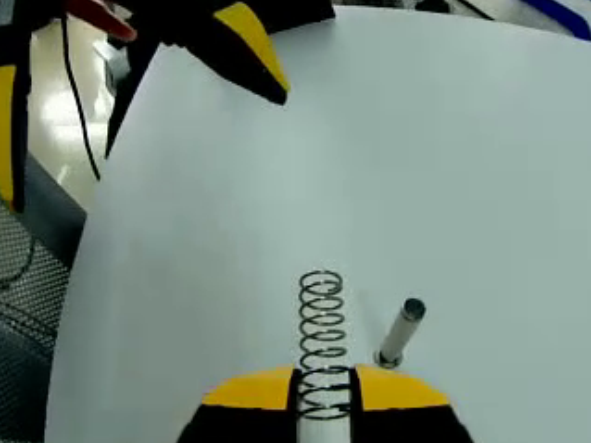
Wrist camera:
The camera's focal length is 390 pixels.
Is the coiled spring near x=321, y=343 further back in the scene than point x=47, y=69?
No.
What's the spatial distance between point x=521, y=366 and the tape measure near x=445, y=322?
This photo doesn't show any tape measure.
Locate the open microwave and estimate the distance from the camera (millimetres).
I can't find the open microwave in this picture.
